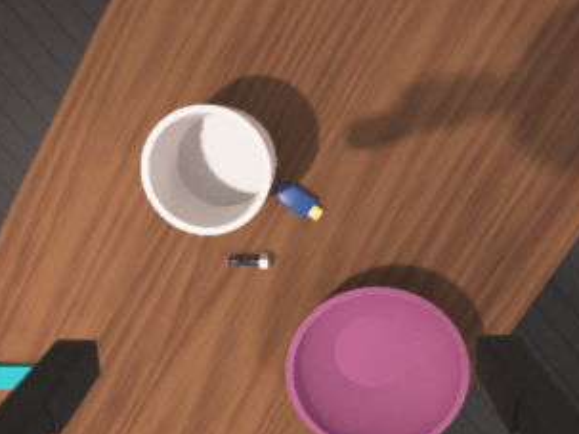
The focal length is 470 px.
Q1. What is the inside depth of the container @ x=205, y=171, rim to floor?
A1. approx. 1.8 inches

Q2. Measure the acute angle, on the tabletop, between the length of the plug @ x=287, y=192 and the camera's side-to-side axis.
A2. approx. 34 deg

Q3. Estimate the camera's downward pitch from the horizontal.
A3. approx. 76 deg

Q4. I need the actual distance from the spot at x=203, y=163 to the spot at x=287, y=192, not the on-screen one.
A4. approx. 2.2 inches

